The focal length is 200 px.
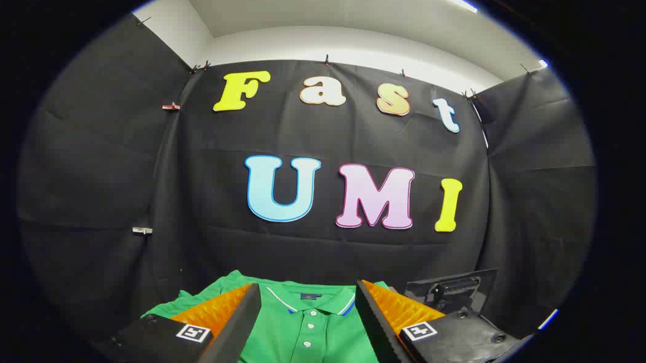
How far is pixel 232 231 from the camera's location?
807 millimetres

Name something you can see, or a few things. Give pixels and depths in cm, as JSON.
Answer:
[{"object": "handle", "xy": [451, 287], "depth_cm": 35.9}, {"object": "green polo shirt", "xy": [311, 346], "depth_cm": 16.0}]

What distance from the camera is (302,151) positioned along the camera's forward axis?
894 mm

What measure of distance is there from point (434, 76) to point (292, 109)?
3.574 feet

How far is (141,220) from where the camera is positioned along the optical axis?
66.2cm

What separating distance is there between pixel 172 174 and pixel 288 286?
88.4cm

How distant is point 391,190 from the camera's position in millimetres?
901

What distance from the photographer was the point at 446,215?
35.65 inches

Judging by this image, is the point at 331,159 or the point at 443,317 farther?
the point at 331,159

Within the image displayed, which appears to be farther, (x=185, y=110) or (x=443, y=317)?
(x=185, y=110)

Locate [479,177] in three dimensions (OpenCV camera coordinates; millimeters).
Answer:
(974, -59, 965)

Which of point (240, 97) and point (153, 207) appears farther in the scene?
point (240, 97)

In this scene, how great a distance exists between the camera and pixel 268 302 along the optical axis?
0.26m

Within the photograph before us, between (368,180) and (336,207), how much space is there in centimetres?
20.1

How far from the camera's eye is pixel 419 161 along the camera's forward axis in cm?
94.1

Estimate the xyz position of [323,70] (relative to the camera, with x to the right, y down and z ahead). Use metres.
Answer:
(0.012, -0.737, 0.991)

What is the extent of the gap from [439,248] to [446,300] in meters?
0.60

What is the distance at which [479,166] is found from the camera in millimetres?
979
